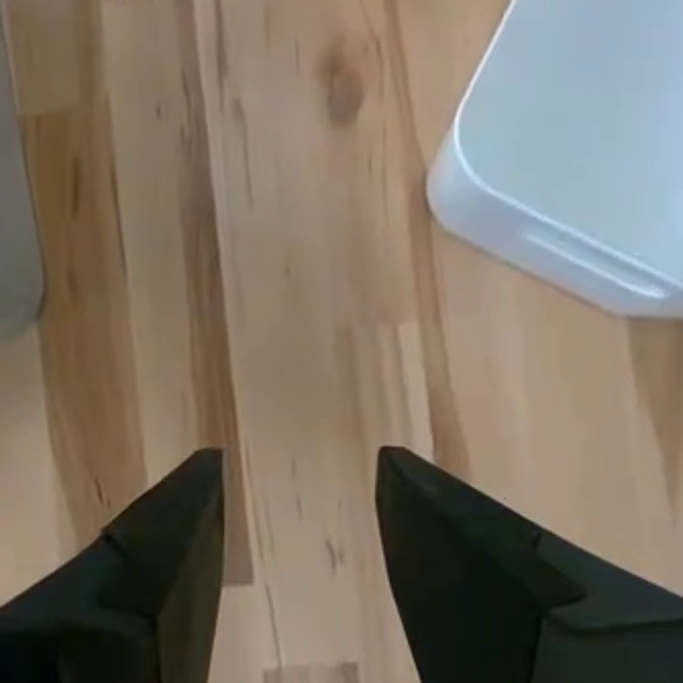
Q: In which direction and by how much should the end effector translate sideways to align with the white basket at <665, 107> (centimetres)? Tell me briefly.
A: About 18.2cm to the right, I think.
Q: How much more must the gripper move forward for its fingers to be level with the white basket at <665, 107> (centimetres)? Tell me briefly.
A: The white basket at <665, 107>: 22.8cm.
Q: in gripper frame, up/down to the white basket at <665, 107> (centimetres)? Tell me briefly.
A: Shift 6.5cm up to line up.
